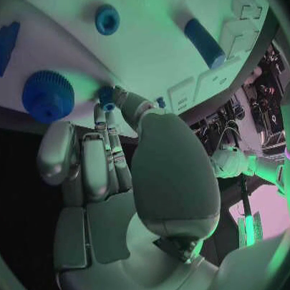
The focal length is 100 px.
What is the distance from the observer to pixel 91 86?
0.296 feet

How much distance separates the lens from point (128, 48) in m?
0.064

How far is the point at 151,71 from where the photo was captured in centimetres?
10.2

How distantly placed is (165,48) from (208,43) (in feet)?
0.143

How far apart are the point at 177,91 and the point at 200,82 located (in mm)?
53

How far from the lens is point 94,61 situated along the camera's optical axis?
6.6 cm

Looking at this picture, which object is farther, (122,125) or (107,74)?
(122,125)

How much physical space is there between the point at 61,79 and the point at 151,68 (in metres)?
0.098

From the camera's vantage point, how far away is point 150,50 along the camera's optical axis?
7.3 centimetres

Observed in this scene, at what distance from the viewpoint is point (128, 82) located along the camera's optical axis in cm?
10.7

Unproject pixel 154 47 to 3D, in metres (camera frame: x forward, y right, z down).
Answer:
(0.070, 0.010, -0.072)

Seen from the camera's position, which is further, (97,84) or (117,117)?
(117,117)

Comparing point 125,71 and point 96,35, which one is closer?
point 96,35

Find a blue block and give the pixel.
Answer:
(3,48)

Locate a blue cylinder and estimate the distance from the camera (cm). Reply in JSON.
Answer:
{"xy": [205, 43], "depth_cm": 4.9}

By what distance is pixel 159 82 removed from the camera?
13.2 centimetres

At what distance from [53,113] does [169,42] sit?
131 millimetres

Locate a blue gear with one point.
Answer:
[48, 95]

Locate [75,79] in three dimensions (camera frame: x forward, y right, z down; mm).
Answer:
(72, -70, -53)

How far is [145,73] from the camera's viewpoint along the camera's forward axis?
10.2cm
